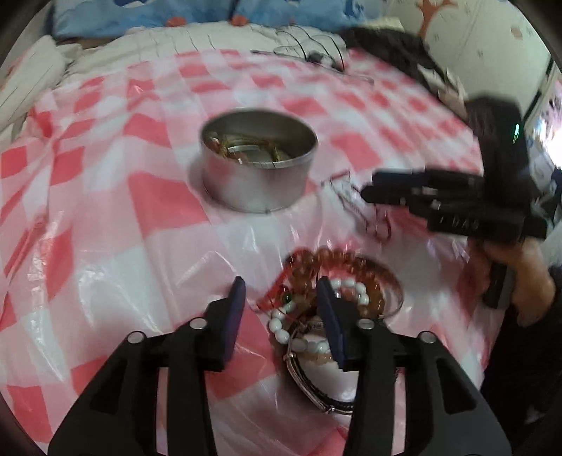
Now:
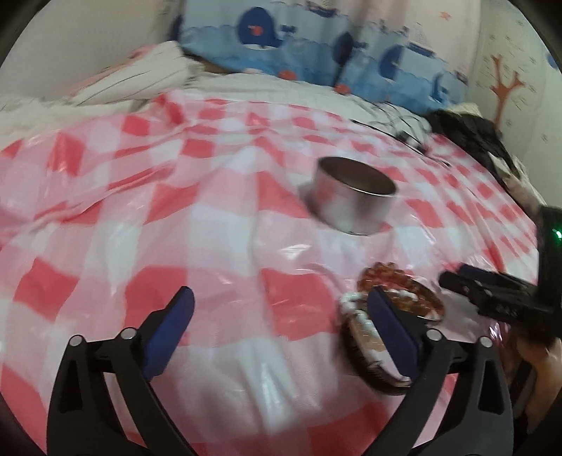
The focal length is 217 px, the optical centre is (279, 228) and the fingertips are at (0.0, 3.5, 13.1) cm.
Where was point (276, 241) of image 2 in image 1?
[172, 270]
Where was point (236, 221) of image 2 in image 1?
[120, 261]
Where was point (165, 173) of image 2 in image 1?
[42, 226]
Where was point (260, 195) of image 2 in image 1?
[138, 212]
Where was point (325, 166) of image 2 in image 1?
[210, 144]
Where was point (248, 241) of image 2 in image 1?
[142, 284]
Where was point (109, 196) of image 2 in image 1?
[11, 285]
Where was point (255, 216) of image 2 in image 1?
[140, 244]
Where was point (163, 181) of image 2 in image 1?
[43, 238]
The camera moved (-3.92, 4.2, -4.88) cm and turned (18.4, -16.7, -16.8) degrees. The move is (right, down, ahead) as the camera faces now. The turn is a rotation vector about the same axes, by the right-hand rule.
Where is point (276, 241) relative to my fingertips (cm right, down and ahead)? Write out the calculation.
In image 1: (172, 270)
Lens distortion: noticeable, but triangulation still works here
With the camera's turn undone = (172, 270) rotated by (-18.4, 16.7, 16.8) degrees = (219, 315)
Disparity in y = 315 - 241 = 74 px
Pixels from centre = 315 - 228 = 87 px
Depth = (focal length * move down - pixels from centre * move ahead) / disparity = (217 * 4.2 - 87 * (-4.88)) / 74 = (911.4 - (-424.56)) / 74 = 1335.96 / 74 = 18.1 cm
Right of the camera = (x - centre x) * depth / focal length = (276 - 279) * 18.1 / 217 = -0.3 cm
Down from the camera = (y - centre y) * depth / focal length = (241 - 228) * 18.1 / 217 = 1.1 cm
Offset = (right, down, depth) - fingertips = (-0.3, 1.1, 18.1) - (0.0, 3.5, 13.1) = (-0.3, -2.4, 5.0) cm
If I closed now, would that point be between the fingertips? no
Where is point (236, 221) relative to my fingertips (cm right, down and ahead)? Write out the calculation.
In image 1: (120, 261)
Lens distortion: noticeable, but triangulation still works here
With the camera's turn undone = (120, 261) rotated by (-18.4, 16.7, 16.8) degrees = (183, 290)
Disparity in y = 290 - 221 = 69 px
Pixels from centre = 290 - 228 = 62 px
Depth = (focal length * move down - pixels from centre * move ahead) / disparity = (217 * 4.2 - 62 * (-4.88)) / 69 = (911.4 - (-302.56)) / 69 = 1213.96 / 69 = 17.6 cm
Right of the camera = (x - centre x) * depth / focal length = (236 - 279) * 17.6 / 217 = -3.5 cm
Down from the camera = (y - centre y) * depth / focal length = (221 - 228) * 17.6 / 217 = -0.6 cm
Offset = (right, down, depth) - fingertips = (-3.5, -0.6, 17.6) - (0.0, 3.5, 13.1) = (-3.5, -4.1, 4.5) cm
If I closed now, would that point be between the fingertips? no
